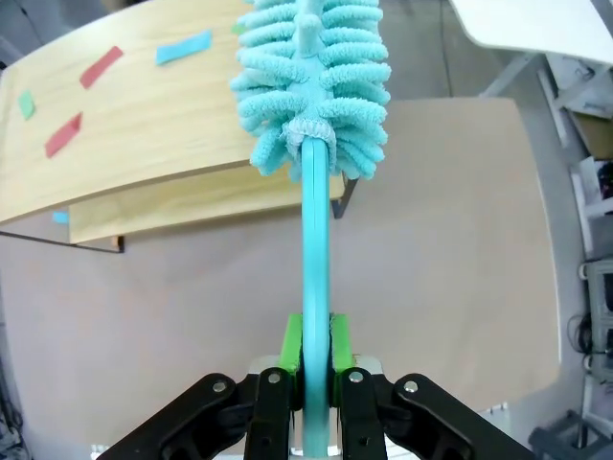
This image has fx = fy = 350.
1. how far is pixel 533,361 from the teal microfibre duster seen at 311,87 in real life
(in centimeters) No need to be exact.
68 cm
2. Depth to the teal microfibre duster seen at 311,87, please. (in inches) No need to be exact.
5 in
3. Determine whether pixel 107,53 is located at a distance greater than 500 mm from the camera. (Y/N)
N
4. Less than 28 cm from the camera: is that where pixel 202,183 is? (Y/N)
N
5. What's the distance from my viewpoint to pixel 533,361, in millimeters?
549 mm
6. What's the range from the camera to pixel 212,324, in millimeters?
565 mm
